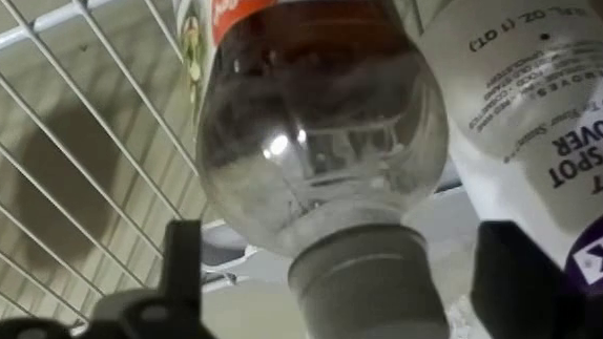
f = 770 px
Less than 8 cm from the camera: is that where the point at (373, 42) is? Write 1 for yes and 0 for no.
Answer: 0
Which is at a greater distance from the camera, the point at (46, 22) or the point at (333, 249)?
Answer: That's the point at (46, 22).
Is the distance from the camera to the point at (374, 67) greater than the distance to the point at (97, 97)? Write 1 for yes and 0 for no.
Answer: 0
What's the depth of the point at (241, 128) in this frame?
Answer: It's 17.5 cm away.
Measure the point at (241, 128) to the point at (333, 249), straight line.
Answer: Roughly 3.5 cm in a straight line.
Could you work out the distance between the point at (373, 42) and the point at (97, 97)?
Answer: Somewhere around 19.9 cm.
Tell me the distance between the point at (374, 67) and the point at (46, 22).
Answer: It comes to 17.9 cm.
